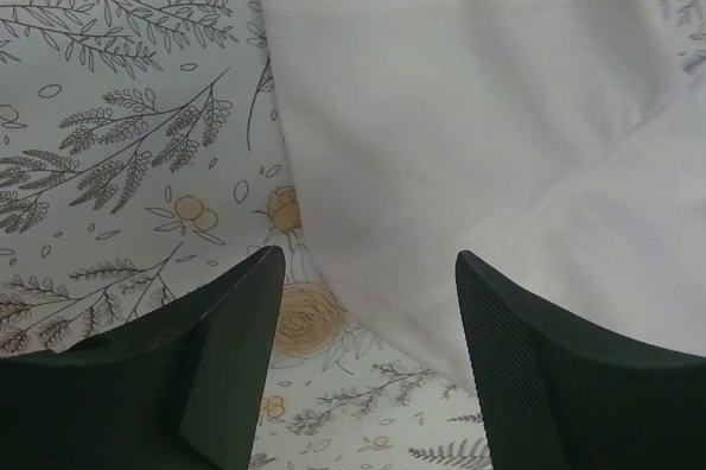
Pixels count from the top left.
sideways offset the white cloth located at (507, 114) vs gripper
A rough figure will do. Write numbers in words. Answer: Six centimetres to the right
